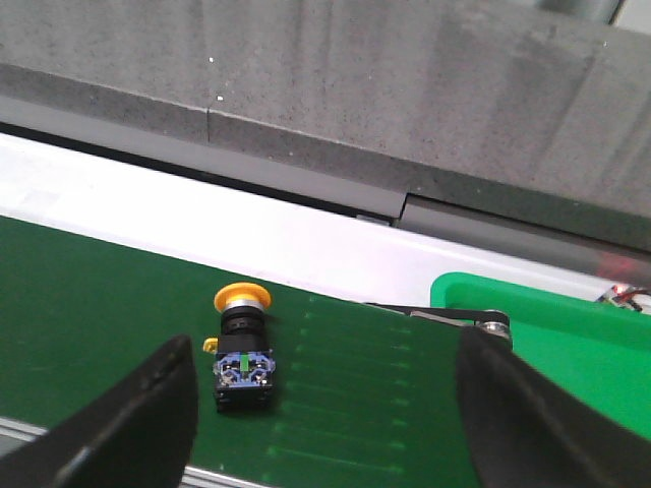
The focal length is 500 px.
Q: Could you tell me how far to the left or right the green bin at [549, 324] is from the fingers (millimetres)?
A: 212 to the right
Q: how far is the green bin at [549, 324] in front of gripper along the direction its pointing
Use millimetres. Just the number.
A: 323
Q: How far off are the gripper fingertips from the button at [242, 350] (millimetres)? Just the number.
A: 193
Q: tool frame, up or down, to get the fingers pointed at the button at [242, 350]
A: down
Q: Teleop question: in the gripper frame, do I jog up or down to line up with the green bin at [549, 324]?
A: down
